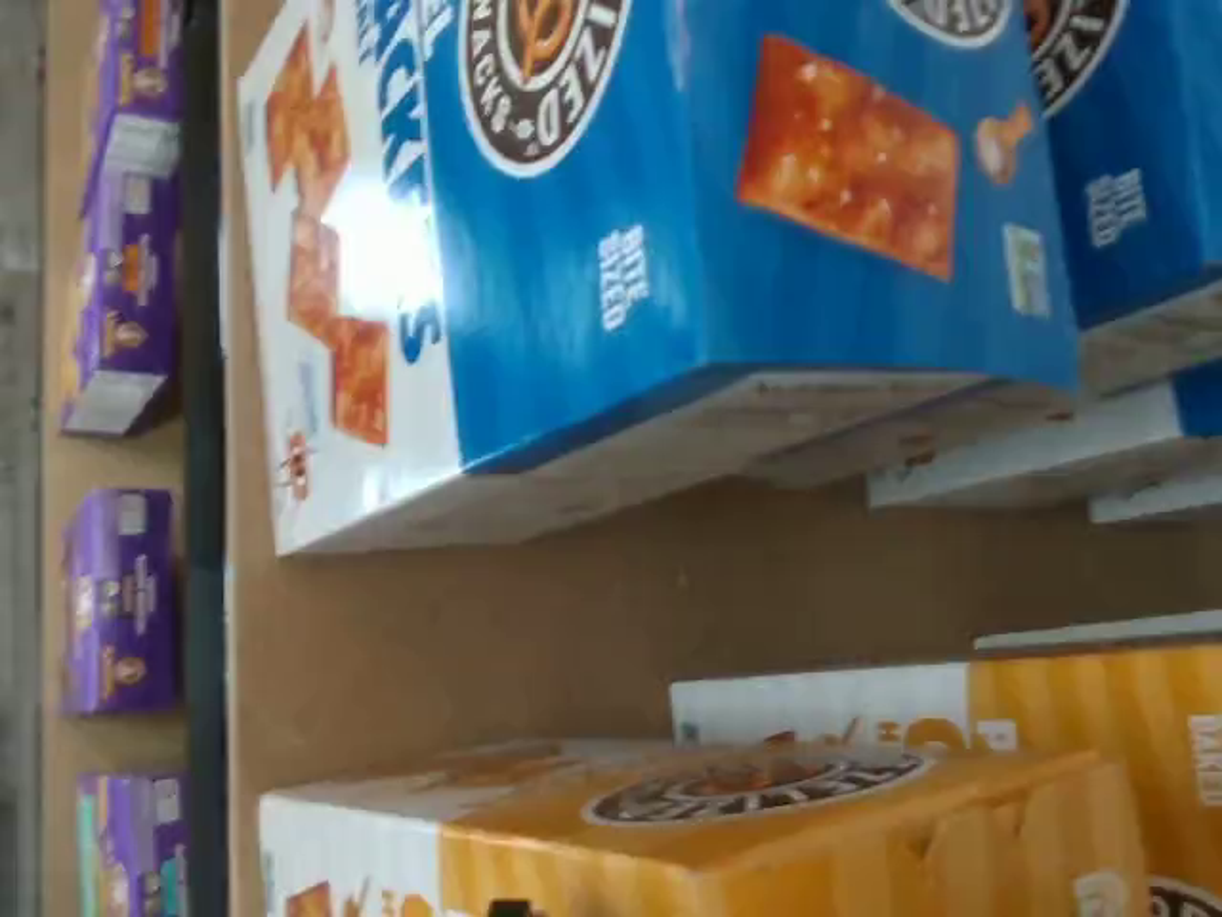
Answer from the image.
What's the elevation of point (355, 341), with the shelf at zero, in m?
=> 0.085 m.
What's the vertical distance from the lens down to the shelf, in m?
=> 0.324 m.
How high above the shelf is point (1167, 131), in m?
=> 0.206 m.
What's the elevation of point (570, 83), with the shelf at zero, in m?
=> 0.183 m.
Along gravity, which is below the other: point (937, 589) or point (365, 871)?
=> Point (937, 589).
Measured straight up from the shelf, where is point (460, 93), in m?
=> 0.148 m.
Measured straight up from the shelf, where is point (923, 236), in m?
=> 0.218 m.
